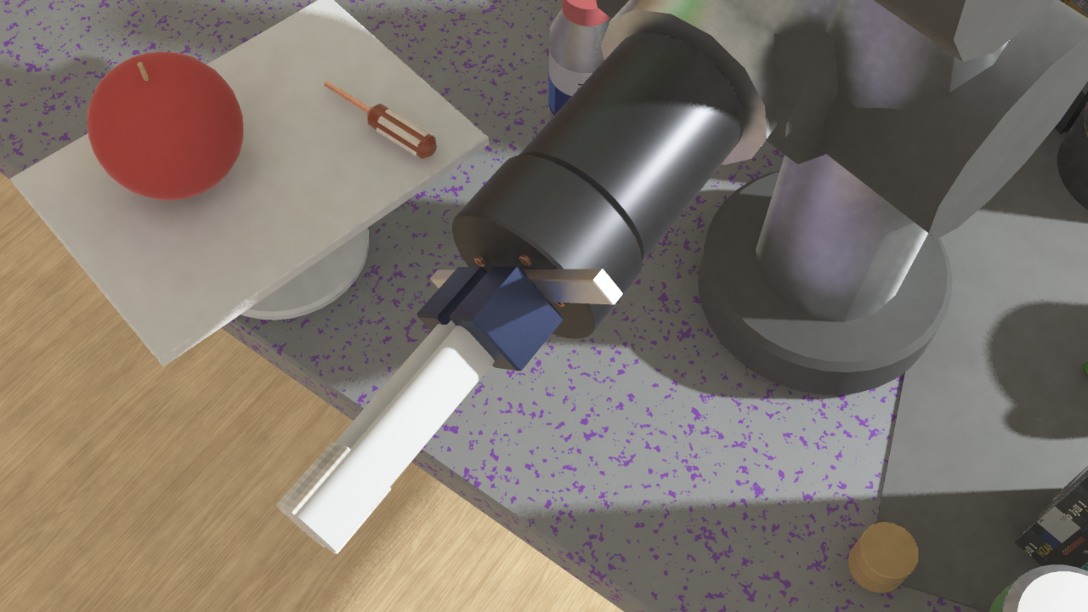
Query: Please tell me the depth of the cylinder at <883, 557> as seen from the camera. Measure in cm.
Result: About 53.8 cm.
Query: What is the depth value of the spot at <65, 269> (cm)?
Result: About 170.9 cm.
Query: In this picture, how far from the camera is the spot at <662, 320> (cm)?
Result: About 63.8 cm.
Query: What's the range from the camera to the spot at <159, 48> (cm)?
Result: About 74.8 cm.
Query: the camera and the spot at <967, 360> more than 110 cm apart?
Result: No.
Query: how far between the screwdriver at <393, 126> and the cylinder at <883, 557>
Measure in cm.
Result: About 33.3 cm.
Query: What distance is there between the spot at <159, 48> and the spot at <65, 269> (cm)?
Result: About 108.3 cm.
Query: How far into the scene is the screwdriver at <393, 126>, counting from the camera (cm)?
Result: About 58.2 cm.
